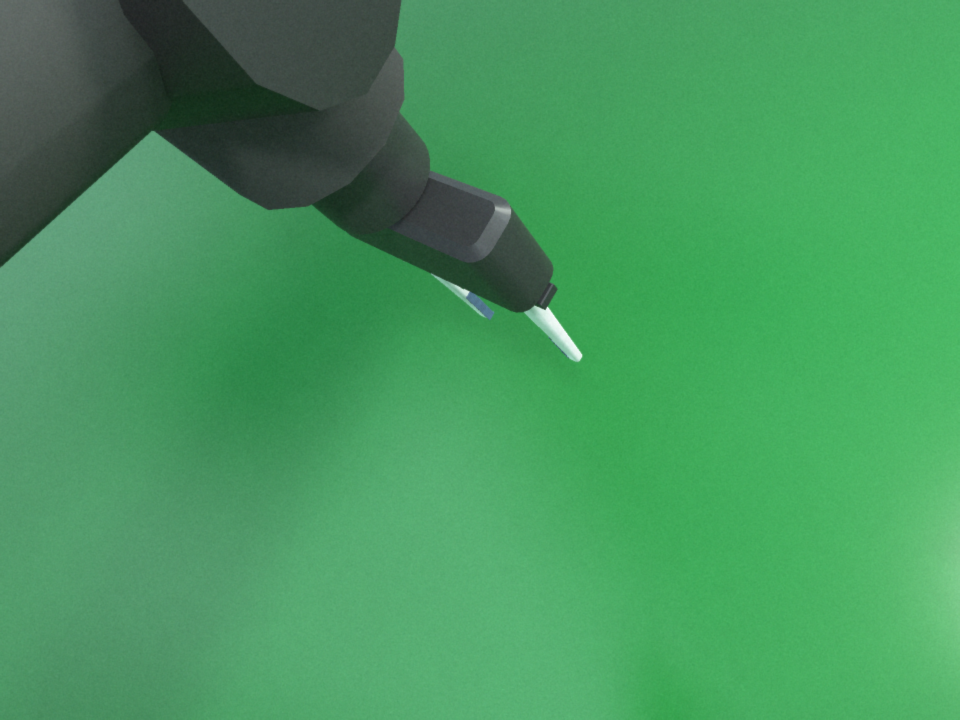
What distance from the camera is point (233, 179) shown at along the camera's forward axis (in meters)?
0.20

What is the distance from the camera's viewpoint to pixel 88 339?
0.99m

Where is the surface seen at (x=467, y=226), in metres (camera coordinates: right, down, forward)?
(-0.004, -0.044, 0.240)

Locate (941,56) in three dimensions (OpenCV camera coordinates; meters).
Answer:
(0.504, -0.331, 0.790)

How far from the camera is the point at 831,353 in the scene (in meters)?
0.62

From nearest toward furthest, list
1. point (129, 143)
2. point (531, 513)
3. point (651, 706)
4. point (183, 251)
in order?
point (129, 143)
point (651, 706)
point (531, 513)
point (183, 251)

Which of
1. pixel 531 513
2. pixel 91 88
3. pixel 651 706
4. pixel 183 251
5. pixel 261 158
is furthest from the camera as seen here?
pixel 183 251

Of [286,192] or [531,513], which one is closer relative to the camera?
[286,192]

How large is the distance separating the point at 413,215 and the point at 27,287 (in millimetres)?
1118

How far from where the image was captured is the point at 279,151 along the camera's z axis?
19.2cm

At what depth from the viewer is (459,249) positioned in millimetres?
240

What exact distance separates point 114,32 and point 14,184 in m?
0.03

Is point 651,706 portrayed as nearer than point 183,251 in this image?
Yes

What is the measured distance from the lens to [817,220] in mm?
708

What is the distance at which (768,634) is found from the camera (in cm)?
50.1

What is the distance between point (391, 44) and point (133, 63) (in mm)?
68

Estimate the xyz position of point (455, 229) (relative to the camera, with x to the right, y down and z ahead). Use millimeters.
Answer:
(-8, -44, 242)

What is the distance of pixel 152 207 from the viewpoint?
115.8 cm

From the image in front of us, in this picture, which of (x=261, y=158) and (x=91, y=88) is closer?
(x=91, y=88)

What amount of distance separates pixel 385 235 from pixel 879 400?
47.2 centimetres

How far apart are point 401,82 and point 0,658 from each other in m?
0.76

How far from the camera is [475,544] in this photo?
615 mm

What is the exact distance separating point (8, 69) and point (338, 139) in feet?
0.31
